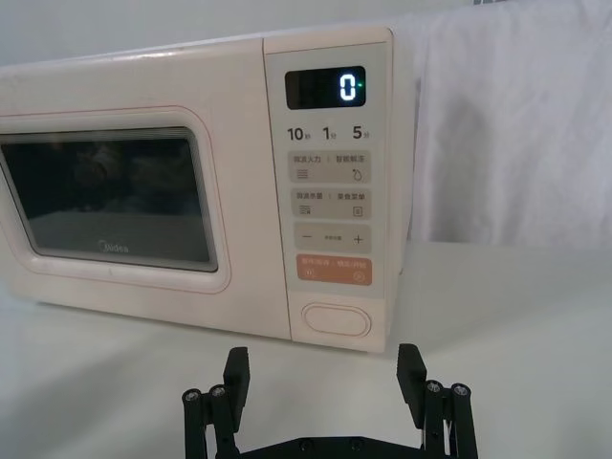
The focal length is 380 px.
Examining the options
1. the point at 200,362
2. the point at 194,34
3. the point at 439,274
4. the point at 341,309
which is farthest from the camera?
the point at 194,34

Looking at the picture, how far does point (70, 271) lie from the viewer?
384mm

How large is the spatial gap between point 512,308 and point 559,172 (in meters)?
0.26

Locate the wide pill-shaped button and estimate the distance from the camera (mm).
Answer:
(337, 319), 306 mm

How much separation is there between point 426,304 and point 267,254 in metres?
0.19

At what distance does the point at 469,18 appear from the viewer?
1.615 feet

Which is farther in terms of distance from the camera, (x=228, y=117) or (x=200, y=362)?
(x=200, y=362)

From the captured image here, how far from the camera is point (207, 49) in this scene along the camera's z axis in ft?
0.84

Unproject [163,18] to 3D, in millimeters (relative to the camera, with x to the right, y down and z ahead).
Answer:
(-303, -458, 802)

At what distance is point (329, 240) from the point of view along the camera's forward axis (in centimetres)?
28.0

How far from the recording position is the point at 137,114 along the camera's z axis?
29.0cm

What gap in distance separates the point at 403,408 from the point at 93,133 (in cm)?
32.8

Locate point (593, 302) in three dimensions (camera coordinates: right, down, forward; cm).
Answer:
(29.0, 7.1, 37.5)

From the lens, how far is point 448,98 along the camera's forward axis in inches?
20.97

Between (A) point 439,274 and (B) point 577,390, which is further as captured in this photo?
(A) point 439,274

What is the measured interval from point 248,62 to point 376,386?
256mm

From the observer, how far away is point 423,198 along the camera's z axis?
0.60 meters

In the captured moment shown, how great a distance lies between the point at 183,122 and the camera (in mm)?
281
